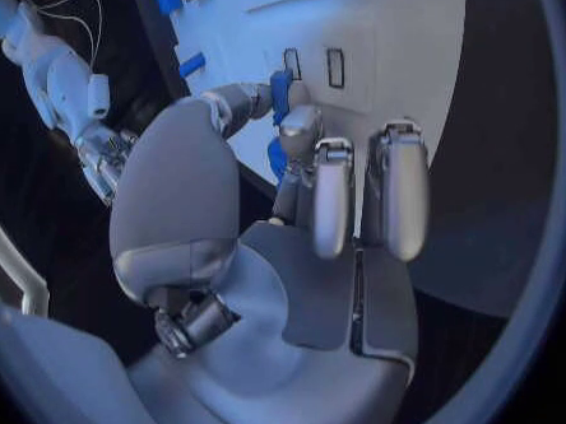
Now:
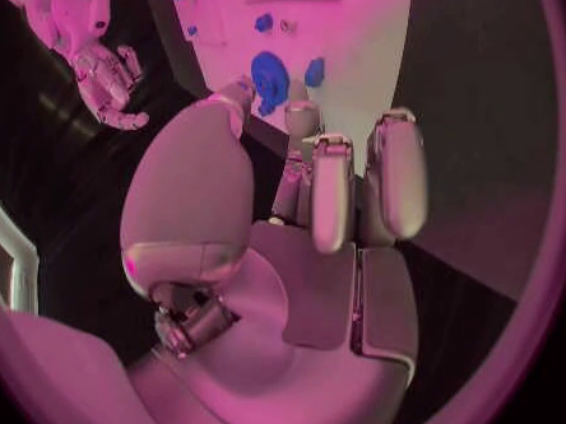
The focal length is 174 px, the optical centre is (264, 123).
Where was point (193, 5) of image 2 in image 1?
[201, 81]
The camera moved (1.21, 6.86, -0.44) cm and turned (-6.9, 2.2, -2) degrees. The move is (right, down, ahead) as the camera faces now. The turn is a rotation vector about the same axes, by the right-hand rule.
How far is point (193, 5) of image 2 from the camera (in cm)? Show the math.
Same point in image 1: (201, 81)
Lens distortion: too large to triangulate
Estimated depth ≈ 26.2 cm
